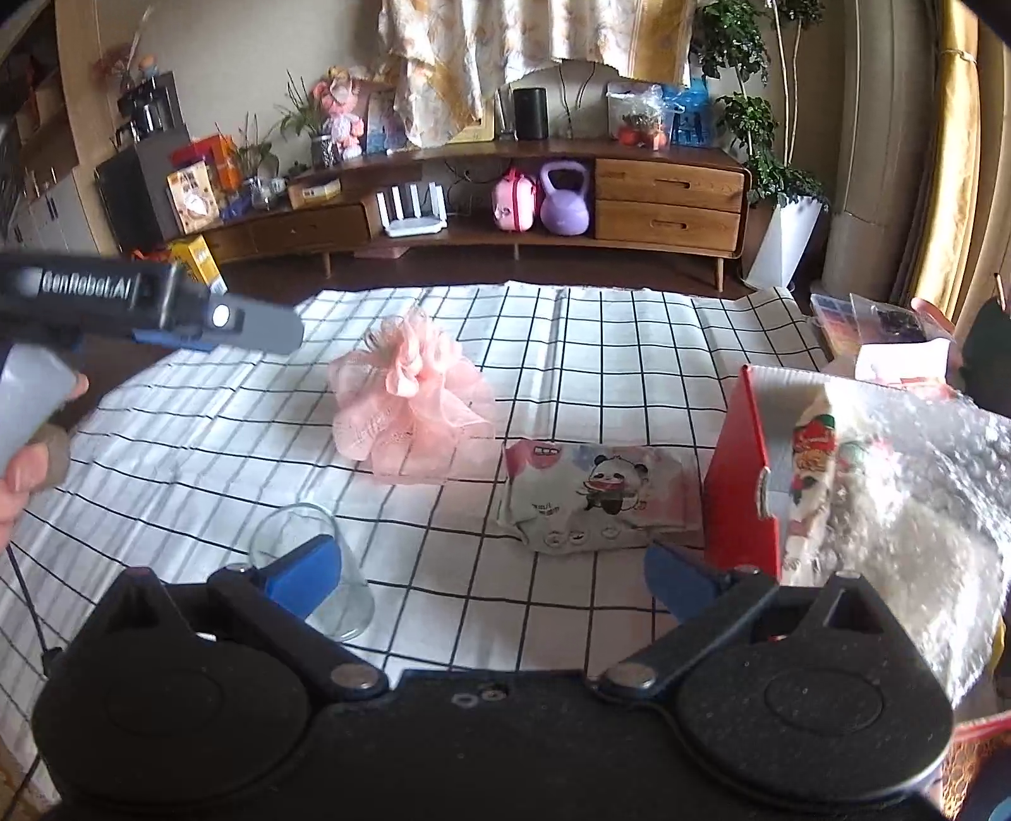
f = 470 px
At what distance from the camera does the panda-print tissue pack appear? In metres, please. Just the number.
0.304
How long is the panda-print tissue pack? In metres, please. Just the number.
0.129
